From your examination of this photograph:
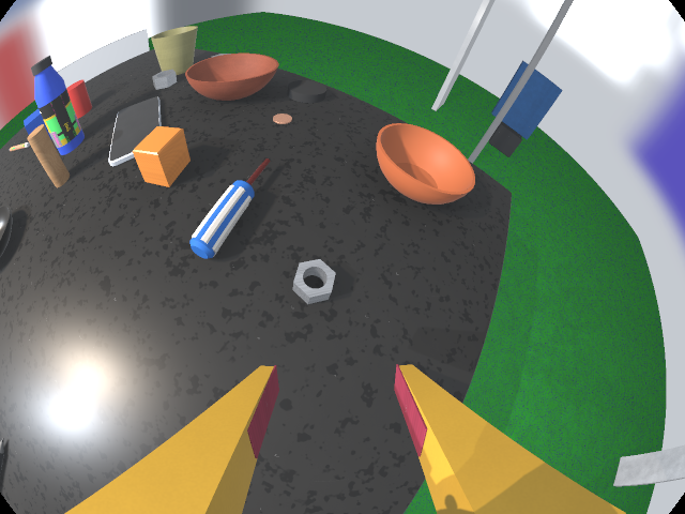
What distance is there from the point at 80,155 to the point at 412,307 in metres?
0.427

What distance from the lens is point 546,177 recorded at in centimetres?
188.3

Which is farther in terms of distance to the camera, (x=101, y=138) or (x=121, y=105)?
(x=121, y=105)

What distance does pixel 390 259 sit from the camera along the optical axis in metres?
0.208

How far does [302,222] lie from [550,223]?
201.7 cm

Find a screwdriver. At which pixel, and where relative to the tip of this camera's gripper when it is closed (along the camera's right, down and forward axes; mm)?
(224, 216), offset (-82, -75, 81)

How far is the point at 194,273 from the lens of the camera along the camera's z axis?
0.166m

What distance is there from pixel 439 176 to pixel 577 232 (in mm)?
2288

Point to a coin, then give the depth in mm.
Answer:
(282, 119), 276 mm

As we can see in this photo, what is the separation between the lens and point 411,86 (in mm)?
2078

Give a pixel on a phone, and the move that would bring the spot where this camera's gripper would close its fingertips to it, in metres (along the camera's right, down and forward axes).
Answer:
[133,129], offset (-0.257, -0.204, 0.128)

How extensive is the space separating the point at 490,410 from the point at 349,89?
2159 mm

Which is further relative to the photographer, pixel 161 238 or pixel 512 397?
pixel 512 397

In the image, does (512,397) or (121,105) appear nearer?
(121,105)

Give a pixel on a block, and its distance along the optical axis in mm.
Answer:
[162, 155], 169 mm

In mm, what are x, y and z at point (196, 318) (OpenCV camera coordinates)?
(-98, 41, 151)

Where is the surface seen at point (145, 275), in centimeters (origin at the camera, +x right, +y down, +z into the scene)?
(-14.8, 1.4, 15.4)

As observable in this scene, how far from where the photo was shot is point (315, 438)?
13.0cm

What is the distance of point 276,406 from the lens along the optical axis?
13.6 cm

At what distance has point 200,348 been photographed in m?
0.142

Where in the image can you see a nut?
[316,271]

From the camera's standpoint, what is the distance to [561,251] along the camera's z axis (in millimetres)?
1333

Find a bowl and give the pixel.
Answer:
(423, 164)
